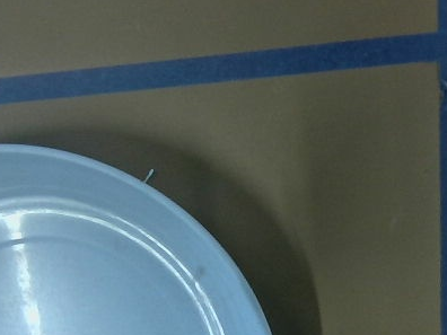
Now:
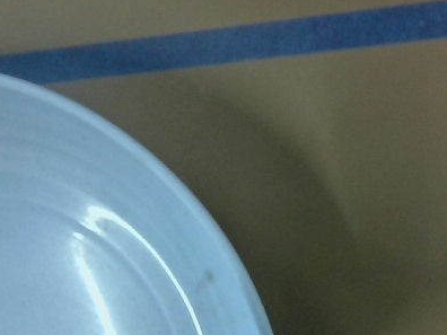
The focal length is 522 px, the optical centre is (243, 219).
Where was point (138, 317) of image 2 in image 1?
[143, 289]
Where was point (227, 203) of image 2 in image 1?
[217, 194]
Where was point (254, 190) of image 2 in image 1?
[238, 183]
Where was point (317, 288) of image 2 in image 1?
[289, 262]
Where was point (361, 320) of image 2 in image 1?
[324, 288]
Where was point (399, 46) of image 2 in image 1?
[349, 71]
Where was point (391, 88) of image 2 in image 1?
[343, 103]
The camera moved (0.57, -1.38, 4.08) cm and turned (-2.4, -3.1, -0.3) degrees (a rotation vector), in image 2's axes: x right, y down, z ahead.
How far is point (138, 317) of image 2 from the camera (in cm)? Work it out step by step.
In image 1: (143, 289)
Lens distortion: small
Corrected for the turn = (143, 289) rotated by (2.4, 3.1, 0.3) degrees = (172, 266)
Disparity in y = 266 - 317 = -51 px
Pixels from centre = 266 - 219 = 47 px
Depth = (focal length * move down - pixels from centre * move ahead) / disparity = (522 * (-1.38) - 47 * 4.08) / (-51) = (-720.36 - 191.76) / (-51) = -912.12 / (-51) = 17.9 cm
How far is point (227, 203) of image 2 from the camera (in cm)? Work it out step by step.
In image 1: (217, 194)
Lens distortion: small
Corrected for the turn = (217, 194) rotated by (2.4, 3.1, 0.3) degrees = (245, 172)
Disparity in y = 172 - 203 = -31 px
Pixels from centre = 172 - 219 = -47 px
Depth = (focal length * move down - pixels from centre * move ahead) / disparity = (522 * (-1.38) - (-47) * 4.08) / (-31) = (-720.36 - (-191.76)) / (-31) = -528.6 / (-31) = 17.1 cm
